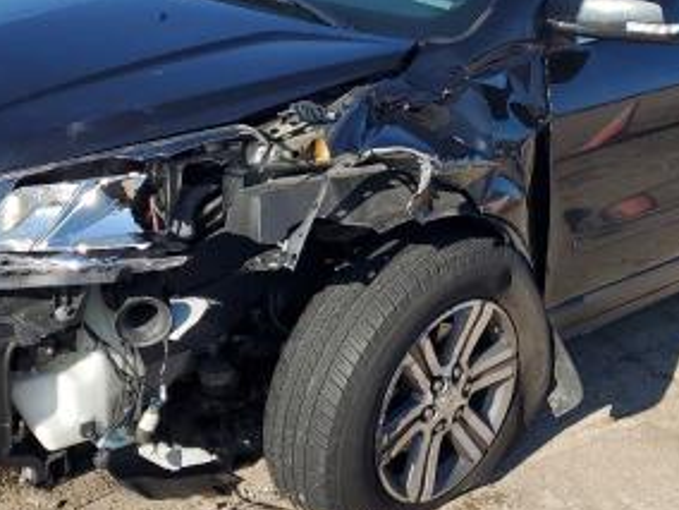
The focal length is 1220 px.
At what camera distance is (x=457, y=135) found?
117 inches

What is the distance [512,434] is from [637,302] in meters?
0.66

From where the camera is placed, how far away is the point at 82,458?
282 centimetres

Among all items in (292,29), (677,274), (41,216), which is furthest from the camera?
(677,274)

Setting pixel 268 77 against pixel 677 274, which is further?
pixel 677 274

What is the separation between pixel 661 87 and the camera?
11.2ft

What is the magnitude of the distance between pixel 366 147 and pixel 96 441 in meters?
0.88

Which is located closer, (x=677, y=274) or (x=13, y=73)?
(x=13, y=73)

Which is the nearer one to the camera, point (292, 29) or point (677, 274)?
point (292, 29)

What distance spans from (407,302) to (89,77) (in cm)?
91

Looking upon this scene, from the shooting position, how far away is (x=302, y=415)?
9.41 ft

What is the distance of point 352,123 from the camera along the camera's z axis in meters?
2.82

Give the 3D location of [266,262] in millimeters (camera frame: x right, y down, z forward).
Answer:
(-160, 14, 2732)

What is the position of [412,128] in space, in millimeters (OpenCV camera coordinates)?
(176, -305, 2921)

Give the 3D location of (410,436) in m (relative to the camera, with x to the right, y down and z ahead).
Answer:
(0.18, 0.45, 3.08)

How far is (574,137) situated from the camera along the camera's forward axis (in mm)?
3224

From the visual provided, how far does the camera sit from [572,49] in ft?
10.5

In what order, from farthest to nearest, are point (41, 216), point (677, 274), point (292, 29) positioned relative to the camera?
point (677, 274)
point (292, 29)
point (41, 216)

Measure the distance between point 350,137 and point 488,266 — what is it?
1.66 ft

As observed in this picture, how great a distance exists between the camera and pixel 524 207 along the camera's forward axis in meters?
3.17

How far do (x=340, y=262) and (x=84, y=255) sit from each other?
677 millimetres

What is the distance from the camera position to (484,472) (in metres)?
3.33

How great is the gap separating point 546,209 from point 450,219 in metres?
0.34
